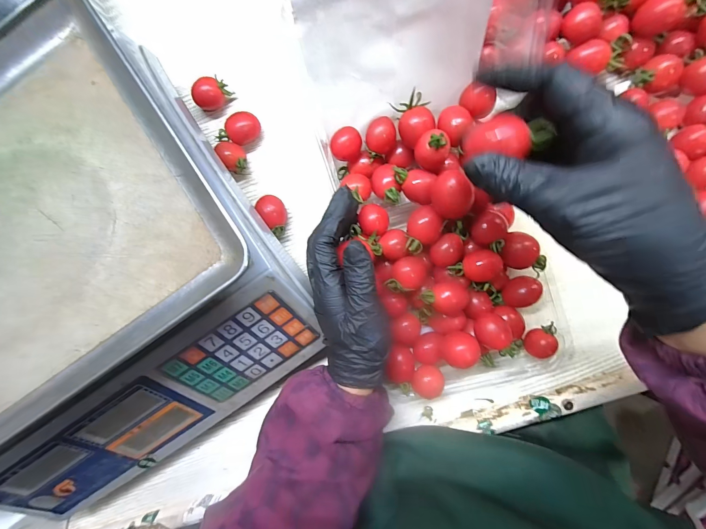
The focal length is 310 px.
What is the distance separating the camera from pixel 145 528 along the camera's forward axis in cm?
30.5

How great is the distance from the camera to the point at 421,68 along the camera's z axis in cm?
24.6

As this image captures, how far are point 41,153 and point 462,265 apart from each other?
320 mm

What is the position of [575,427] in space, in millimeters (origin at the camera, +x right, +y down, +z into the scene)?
(232, 170, 319)

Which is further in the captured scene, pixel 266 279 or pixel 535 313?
pixel 535 313

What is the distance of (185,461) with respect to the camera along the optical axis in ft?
1.068

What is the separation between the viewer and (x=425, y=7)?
0.217 metres

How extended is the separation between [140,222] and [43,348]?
0.116m

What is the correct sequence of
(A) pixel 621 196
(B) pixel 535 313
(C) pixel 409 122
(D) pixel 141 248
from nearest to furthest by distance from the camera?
(A) pixel 621 196 < (D) pixel 141 248 < (C) pixel 409 122 < (B) pixel 535 313

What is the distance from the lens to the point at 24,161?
212mm

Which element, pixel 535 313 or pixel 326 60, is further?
pixel 535 313

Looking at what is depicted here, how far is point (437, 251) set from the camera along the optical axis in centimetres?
25.9

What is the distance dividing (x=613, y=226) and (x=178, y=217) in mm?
241

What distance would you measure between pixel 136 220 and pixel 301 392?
168 mm

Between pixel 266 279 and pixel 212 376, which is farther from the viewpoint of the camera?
pixel 212 376

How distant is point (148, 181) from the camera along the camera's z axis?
20.5cm

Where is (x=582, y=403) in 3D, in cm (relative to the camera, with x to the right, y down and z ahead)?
(20.0, 12.2, 26.7)

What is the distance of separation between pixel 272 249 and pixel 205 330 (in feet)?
0.262

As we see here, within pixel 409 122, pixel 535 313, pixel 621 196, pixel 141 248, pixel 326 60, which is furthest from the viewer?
pixel 535 313

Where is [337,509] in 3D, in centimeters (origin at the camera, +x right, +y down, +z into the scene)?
(-1.1, 18.0, 22.4)

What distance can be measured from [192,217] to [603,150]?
0.228 metres

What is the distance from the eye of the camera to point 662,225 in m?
0.129

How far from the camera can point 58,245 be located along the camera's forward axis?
21.1cm
